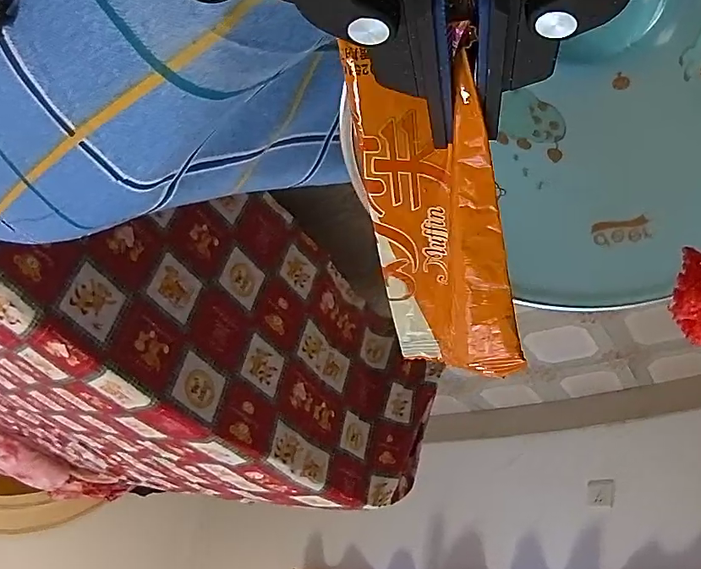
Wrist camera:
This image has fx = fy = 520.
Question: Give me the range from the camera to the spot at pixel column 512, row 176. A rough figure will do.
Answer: 321 mm

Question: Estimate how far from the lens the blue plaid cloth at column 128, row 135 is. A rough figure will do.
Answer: 227 mm

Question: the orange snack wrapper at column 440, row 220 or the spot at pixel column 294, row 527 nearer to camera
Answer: The orange snack wrapper at column 440, row 220

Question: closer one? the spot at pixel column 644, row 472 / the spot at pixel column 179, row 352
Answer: The spot at pixel column 179, row 352

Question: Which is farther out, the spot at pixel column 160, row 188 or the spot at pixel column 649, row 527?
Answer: The spot at pixel column 649, row 527

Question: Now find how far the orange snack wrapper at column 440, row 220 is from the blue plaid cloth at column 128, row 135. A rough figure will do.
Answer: 170 mm

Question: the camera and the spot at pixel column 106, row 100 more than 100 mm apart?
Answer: Yep

